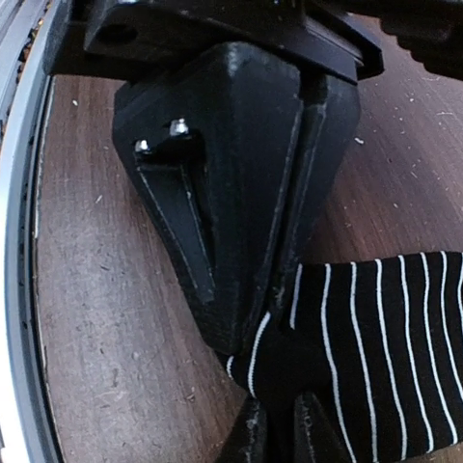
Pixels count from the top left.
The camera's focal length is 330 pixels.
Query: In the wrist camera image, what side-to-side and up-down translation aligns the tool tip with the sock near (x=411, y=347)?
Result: Right by 5.0 centimeters; up by 0.0 centimeters
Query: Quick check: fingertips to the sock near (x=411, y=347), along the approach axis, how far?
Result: 2.3 centimeters
